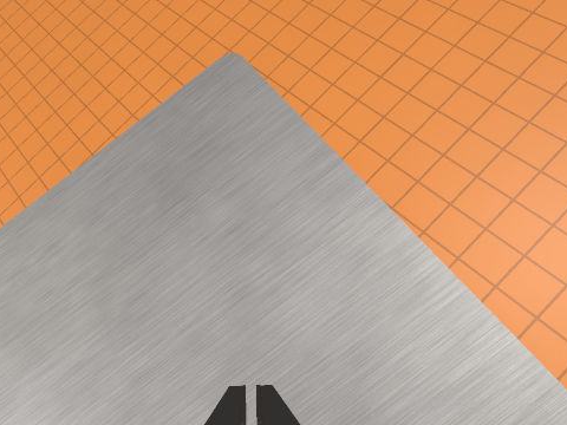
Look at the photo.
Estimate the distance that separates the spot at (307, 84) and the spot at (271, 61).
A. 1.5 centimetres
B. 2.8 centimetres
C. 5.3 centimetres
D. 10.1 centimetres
B
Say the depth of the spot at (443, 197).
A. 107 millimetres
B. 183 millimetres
B
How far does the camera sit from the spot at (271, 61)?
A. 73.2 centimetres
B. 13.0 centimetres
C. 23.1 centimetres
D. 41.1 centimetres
C
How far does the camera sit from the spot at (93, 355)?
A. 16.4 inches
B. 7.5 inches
B
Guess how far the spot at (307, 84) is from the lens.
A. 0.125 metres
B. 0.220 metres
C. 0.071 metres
B
